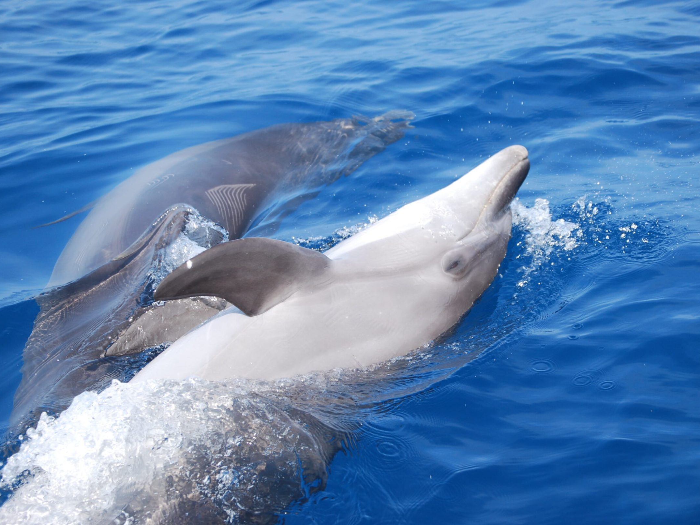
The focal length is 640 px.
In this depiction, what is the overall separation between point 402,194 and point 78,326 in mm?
4338

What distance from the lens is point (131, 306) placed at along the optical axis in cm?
593

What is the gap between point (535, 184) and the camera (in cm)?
824

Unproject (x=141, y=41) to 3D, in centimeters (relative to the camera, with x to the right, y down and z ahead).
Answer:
(-496, -523, 1513)

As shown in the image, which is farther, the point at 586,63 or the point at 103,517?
the point at 586,63

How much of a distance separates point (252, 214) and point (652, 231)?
463cm

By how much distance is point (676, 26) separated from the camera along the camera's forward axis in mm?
13055

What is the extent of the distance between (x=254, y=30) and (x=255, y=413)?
13.1 metres

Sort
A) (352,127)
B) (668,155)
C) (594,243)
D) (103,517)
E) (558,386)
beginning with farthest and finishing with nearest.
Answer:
(352,127) > (668,155) > (594,243) > (558,386) > (103,517)

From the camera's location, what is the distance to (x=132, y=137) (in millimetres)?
10595

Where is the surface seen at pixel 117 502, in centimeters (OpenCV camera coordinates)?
(-129, 134, 355)

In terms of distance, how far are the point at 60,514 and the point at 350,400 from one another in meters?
1.95

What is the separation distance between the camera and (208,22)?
53.5 ft

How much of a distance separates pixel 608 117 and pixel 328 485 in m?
7.98

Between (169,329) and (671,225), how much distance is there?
17.3 feet

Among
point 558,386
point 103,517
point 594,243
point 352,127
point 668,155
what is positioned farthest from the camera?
point 352,127

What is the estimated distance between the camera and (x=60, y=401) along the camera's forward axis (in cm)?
497

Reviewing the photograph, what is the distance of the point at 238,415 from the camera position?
4045mm

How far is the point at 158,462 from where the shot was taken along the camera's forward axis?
3745mm

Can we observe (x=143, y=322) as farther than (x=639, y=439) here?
Yes

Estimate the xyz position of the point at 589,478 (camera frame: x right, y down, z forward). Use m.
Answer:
(1.52, 1.37, 4.04)

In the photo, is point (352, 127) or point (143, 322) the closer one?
point (143, 322)

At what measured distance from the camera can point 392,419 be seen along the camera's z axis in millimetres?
4523
